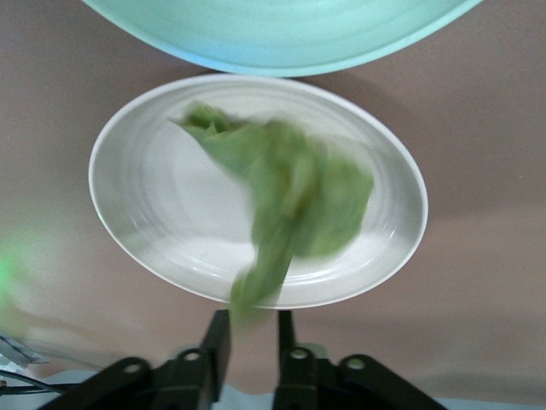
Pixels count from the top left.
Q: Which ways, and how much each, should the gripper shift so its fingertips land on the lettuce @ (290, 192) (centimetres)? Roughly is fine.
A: right by 2 centimeters / up by 7 centimeters / forward by 2 centimeters
